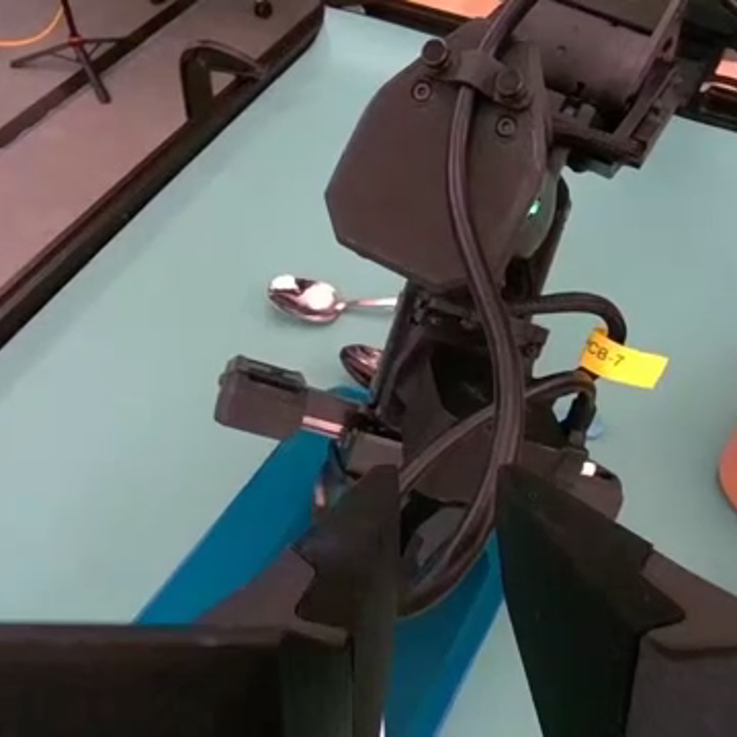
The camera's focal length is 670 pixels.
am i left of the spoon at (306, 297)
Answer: No
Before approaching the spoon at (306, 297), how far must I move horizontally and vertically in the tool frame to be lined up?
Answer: Left: 64 millimetres, down: 52 millimetres
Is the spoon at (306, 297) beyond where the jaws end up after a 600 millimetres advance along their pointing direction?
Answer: No
